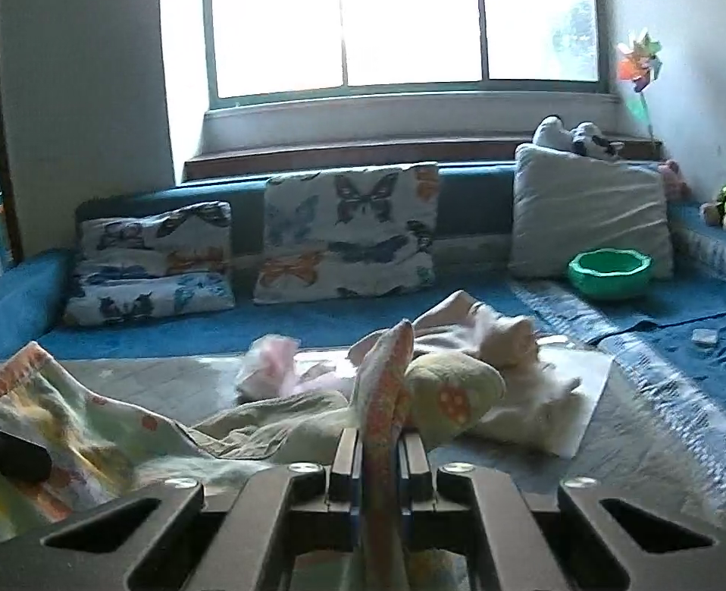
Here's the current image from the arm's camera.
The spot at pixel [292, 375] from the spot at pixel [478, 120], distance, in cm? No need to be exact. My estimate is 235 cm.
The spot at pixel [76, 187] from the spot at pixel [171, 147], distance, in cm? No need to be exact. My estimate is 44 cm.
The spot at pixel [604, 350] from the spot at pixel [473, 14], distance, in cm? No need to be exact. My estimate is 201 cm.
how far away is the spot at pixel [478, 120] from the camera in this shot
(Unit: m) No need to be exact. Roughly 2.60 m.
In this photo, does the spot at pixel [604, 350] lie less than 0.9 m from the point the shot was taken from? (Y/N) N.
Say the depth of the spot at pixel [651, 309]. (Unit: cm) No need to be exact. Depth: 149 cm.
